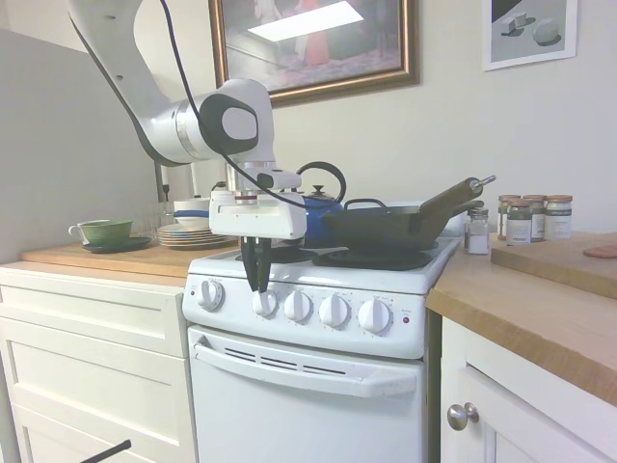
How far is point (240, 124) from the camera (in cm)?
55.1
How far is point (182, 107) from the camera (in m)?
0.537
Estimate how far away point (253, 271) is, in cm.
66.6
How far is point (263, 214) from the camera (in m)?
0.624
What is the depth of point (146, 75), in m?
0.560
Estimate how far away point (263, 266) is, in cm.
66.0
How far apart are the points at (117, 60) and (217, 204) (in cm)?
26.5
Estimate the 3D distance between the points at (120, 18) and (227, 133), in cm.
17.9
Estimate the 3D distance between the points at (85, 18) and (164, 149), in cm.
18.2
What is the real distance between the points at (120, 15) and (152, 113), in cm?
14.1
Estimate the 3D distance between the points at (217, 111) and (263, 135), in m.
0.107
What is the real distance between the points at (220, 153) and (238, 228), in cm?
15.6
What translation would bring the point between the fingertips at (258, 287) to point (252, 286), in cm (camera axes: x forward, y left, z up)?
-0.6, 1.1, 0.3
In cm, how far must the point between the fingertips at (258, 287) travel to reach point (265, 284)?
1.4
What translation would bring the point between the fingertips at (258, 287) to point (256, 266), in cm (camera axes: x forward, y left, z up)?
-1.9, 0.1, 3.9
